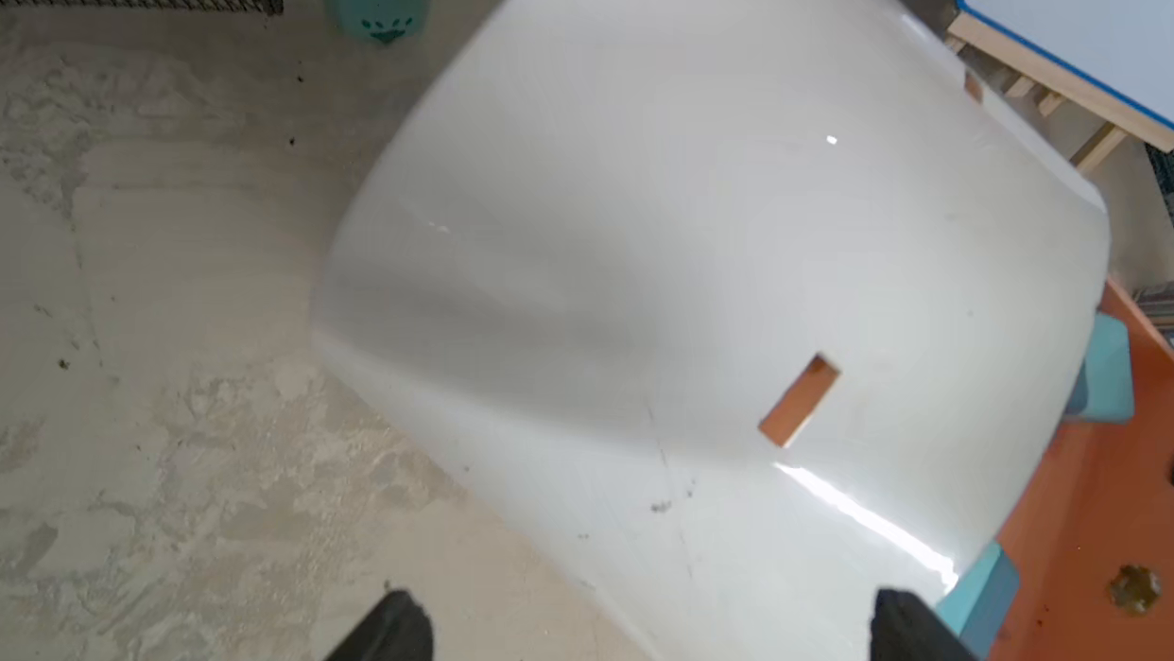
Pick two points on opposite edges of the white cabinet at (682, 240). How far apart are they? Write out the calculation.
True span ≈ 15.7 cm
Edge pixels: (465, 46), (1001, 525)
Span in the image = √((1001 − 465)² + (525 − 46)²) = 719 px
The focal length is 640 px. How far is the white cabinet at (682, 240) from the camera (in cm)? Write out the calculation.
Depth = focal length × true span / span in the image = 640 × 15.7 / 719 = 14.0 cm
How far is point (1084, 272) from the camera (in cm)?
16.6
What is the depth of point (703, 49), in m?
0.144
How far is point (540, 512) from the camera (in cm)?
15.9
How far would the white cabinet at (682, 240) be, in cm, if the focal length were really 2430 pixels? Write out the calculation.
Depth = focal length × true span / span in the image = 2430 × 15.7 / 719 = 53.1 cm
